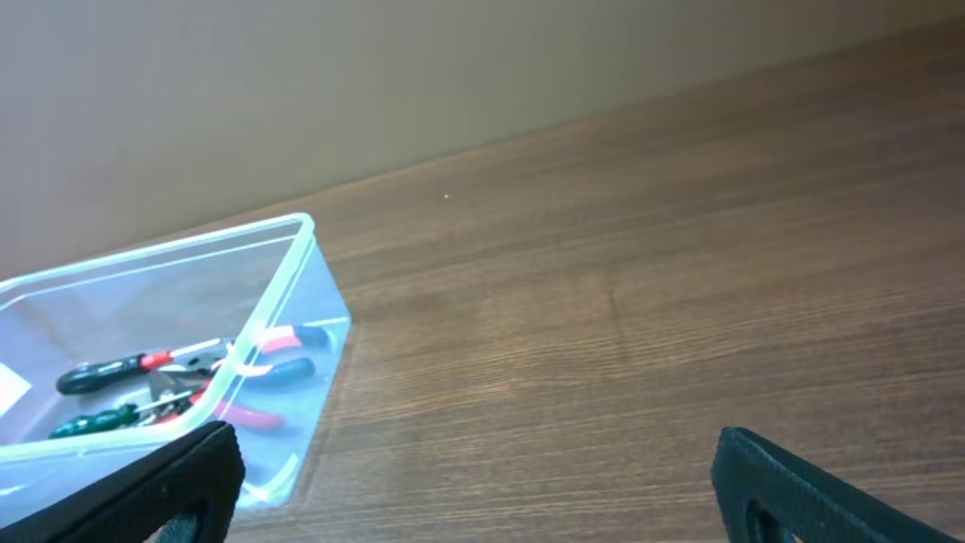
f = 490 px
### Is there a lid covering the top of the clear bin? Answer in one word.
No

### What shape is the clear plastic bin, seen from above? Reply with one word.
Rectangular

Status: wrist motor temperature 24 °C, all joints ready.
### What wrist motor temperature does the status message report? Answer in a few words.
24 °C

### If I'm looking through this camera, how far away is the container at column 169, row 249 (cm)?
Roughly 38.1cm from the viewpoint.

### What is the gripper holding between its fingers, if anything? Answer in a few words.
Nothing, it's empty

